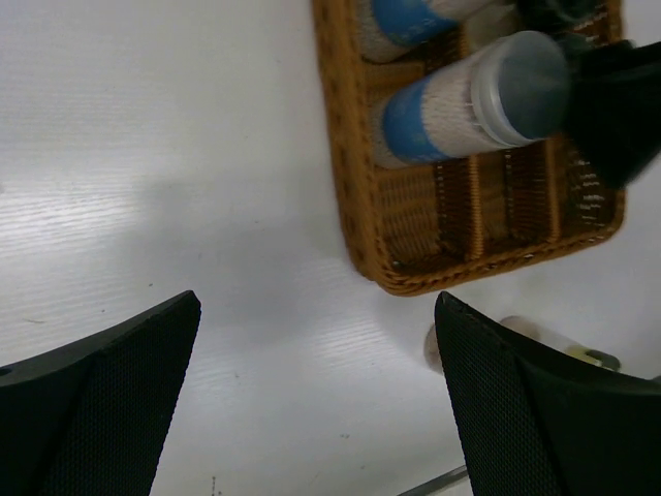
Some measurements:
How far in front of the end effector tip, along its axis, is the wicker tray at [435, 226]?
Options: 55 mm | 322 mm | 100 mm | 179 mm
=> 179 mm
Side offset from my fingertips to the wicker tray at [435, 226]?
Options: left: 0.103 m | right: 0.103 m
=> right: 0.103 m
